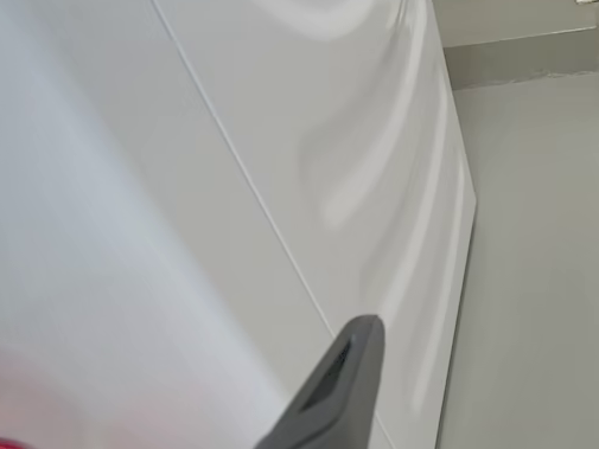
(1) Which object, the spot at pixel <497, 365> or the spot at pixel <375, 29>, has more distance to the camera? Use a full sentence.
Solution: Of the spot at pixel <497, 365> and the spot at pixel <375, 29>, the more distant from the viewpoint is the spot at pixel <497, 365>.
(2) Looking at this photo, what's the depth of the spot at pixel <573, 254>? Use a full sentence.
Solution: Seen from the camera, the spot at pixel <573, 254> lies at a depth of 0.597 meters.
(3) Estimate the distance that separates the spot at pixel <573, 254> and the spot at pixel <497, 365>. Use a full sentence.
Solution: distance from the spot at pixel <573, 254> to the spot at pixel <497, 365> is roughly 0.167 meters
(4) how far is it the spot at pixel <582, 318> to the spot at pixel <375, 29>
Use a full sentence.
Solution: The straight-line distance between the spot at pixel <582, 318> and the spot at pixel <375, 29> is 0.340 meters.
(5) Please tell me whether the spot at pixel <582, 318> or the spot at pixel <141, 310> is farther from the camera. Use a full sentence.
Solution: Of the pair the spot at pixel <582, 318> and the spot at pixel <141, 310>, the one farther out is the spot at pixel <582, 318>.
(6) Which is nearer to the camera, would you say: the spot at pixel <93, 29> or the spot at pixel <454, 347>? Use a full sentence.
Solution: Of the two, the spot at pixel <93, 29> and the spot at pixel <454, 347>, the one nearest the camera is the spot at pixel <93, 29>.
